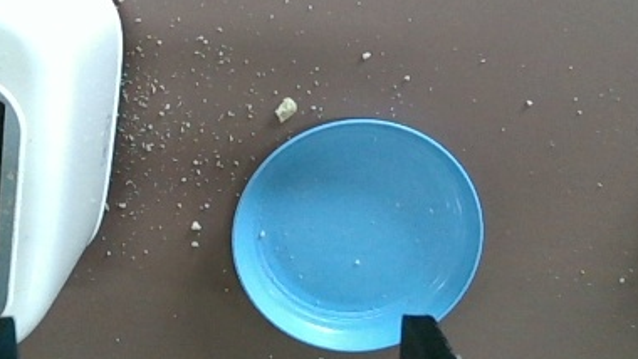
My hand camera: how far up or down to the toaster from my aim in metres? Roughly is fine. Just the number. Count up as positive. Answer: +0.07
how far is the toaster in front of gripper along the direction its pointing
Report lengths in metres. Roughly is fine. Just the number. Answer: 0.18
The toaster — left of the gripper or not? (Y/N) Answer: Y
